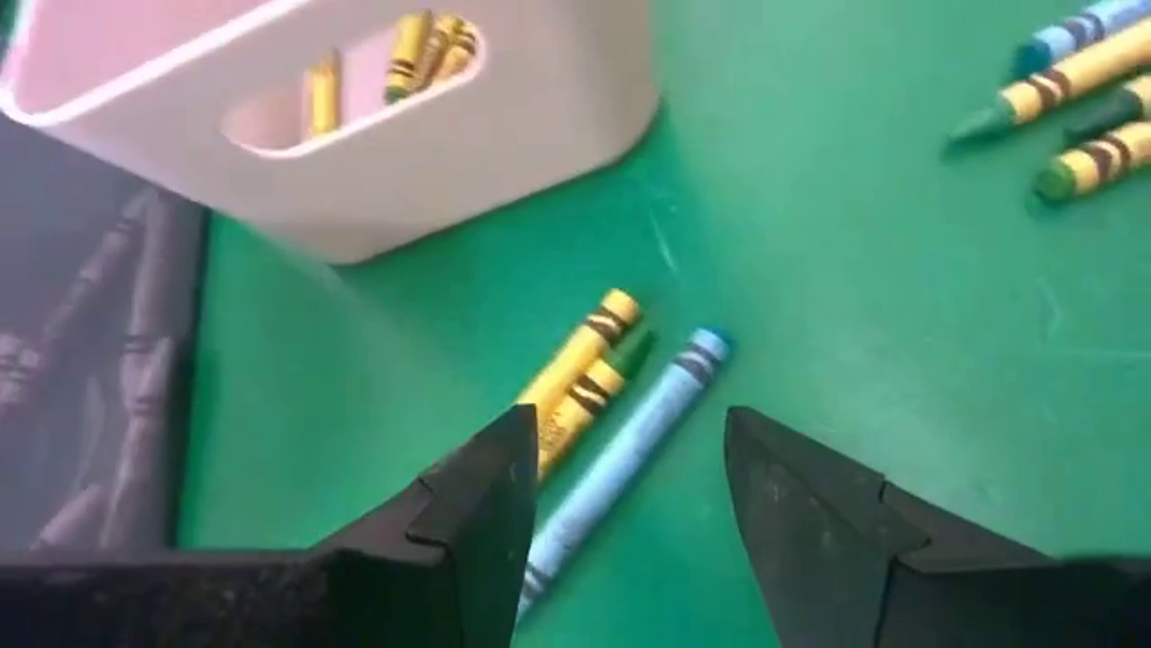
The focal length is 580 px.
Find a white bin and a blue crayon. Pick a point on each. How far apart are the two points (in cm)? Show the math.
White bin: pixel (153, 80), depth ≈ 10.4 cm
Blue crayon: pixel (689, 371), depth ≈ 13.3 cm
Difference across the image ≈ 11.6 cm
Depth difference = 13.3 - 10.4 = 2.9 cm
Total distance = sqrt(difference across the image^2 + depth difference^2) = sqrt(11.6^2 + 2.9^2) = 12.0 cm
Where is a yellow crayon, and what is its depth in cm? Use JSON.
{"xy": [405, 80], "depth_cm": 18.9}
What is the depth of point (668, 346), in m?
0.141
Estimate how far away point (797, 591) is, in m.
0.079
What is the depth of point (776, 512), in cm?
8.4
